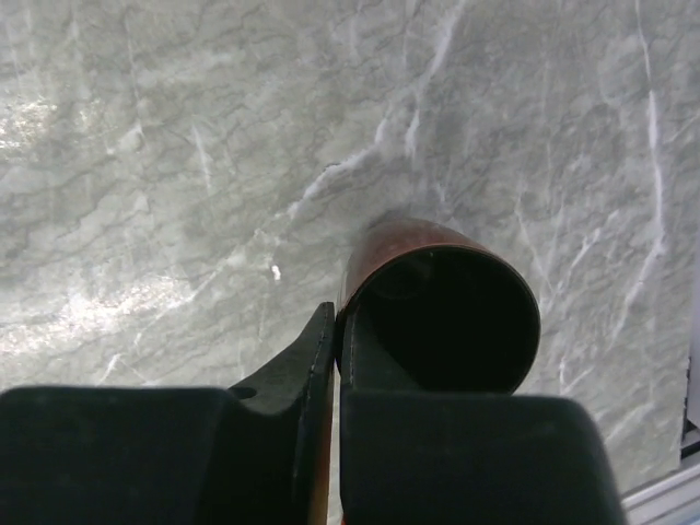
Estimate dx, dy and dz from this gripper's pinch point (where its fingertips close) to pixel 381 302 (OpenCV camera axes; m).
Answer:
(0.017, 0.003, 0.071)

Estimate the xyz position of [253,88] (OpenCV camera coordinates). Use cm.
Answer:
(-4.4, -7.2, 18.0)

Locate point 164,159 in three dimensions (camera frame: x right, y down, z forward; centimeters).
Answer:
(-8.1, -4.2, 18.0)

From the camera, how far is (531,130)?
22.0cm

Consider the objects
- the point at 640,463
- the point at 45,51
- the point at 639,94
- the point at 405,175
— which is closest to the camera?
the point at 45,51

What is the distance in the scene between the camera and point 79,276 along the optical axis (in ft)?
0.61

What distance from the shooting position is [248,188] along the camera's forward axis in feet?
0.63

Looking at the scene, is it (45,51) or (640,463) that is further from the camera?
(640,463)

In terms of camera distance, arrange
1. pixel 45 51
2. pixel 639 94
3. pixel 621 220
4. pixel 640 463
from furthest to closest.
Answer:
pixel 640 463, pixel 621 220, pixel 639 94, pixel 45 51

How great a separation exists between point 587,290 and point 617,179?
6.8cm

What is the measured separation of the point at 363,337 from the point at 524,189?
16.0cm

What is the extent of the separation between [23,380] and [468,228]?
22.6cm

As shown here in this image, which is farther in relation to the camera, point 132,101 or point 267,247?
point 267,247

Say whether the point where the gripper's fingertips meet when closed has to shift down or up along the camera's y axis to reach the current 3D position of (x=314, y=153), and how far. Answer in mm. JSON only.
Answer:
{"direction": "up", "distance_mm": 67}

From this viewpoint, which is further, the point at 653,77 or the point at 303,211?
the point at 653,77

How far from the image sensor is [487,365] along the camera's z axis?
0.15 m

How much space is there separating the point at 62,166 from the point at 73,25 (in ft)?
0.17

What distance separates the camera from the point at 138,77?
168 millimetres

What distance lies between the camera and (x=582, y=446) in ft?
0.10

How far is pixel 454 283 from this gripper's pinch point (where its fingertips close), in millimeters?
69

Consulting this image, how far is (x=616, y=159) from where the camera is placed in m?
0.24

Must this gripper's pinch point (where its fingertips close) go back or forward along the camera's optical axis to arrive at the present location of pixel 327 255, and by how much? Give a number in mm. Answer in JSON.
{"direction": "forward", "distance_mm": 64}

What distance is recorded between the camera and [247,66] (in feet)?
0.58

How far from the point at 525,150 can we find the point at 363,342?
0.541ft

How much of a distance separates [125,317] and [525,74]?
223mm

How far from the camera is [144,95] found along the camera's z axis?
170 mm

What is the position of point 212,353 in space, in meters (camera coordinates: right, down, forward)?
(-0.073, 0.047, 0.214)
